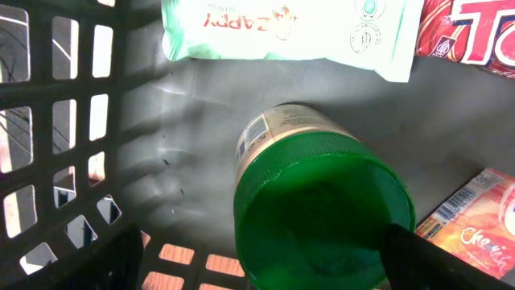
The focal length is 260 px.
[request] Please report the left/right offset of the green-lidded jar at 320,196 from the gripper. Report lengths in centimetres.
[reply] 2.1 cm right.
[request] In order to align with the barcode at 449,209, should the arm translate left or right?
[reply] Right, judging by the image.
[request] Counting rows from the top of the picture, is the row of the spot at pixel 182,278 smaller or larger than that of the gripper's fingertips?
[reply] The row number is larger for the spot at pixel 182,278.
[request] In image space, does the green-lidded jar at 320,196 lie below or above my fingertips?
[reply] In the picture, the green-lidded jar at 320,196 is above the fingertips.
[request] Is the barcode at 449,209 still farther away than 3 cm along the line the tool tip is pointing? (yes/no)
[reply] yes
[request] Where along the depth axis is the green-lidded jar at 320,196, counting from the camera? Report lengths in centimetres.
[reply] Roughly 8.6 cm from the viewpoint.
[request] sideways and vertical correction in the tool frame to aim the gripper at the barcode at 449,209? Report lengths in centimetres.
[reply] Move 12.6 cm right and 4.1 cm down.
